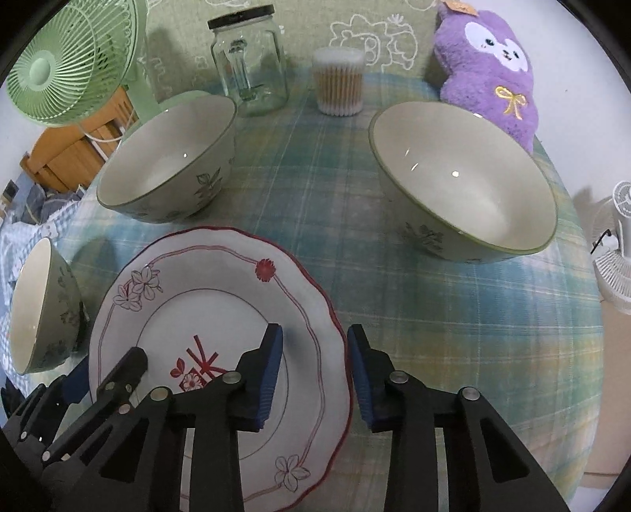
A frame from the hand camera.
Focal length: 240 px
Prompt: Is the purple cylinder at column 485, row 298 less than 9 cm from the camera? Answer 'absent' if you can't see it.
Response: absent

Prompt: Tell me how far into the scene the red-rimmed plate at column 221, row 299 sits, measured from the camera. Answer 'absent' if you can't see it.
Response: 14.4 cm.

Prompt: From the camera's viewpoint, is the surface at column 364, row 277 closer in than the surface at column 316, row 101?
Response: Yes.

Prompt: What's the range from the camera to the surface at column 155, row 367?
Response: 13.0 cm.

